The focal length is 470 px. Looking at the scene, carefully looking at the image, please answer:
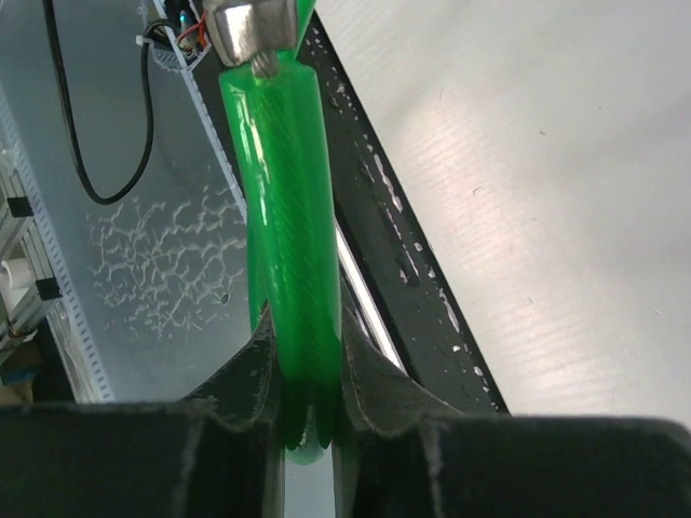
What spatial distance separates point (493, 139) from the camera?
251mm

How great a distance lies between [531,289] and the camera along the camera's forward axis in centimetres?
25.3

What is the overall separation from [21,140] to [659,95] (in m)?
0.70

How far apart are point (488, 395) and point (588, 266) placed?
0.09m

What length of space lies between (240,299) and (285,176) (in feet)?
1.09

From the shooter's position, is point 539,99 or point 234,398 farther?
point 539,99

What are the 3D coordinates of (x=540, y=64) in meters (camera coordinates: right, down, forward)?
(0.095, -0.095, 0.232)

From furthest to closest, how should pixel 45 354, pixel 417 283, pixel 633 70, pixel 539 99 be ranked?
pixel 45 354, pixel 417 283, pixel 539 99, pixel 633 70

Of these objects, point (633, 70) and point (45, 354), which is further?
point (45, 354)

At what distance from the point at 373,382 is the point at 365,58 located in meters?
0.25

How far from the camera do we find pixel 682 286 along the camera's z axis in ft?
0.71

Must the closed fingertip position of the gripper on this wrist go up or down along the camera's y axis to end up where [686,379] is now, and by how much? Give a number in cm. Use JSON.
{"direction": "down", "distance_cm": 3.8}

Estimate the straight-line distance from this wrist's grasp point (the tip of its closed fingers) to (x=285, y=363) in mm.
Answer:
59

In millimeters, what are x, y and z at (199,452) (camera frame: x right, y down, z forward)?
(-12, 16, 37)

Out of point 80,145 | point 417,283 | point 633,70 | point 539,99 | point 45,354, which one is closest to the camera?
point 633,70

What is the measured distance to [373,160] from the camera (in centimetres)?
29.4

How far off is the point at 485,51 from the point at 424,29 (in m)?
0.04

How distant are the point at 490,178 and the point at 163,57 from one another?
0.30m

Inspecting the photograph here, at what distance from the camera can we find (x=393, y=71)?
27.7 cm

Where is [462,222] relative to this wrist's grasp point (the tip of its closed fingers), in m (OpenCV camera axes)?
(0.077, -0.037, 0.120)

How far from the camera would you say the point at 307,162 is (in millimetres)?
62

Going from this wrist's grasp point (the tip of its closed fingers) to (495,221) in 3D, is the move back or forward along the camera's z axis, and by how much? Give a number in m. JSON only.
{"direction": "forward", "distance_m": 0.109}

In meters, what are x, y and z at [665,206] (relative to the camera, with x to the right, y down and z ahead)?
(0.142, -0.023, 0.213)

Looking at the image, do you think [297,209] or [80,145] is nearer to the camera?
[297,209]

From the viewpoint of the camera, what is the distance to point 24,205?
607 mm

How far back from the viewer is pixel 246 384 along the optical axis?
3.27 inches

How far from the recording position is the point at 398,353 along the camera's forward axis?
30.5 centimetres
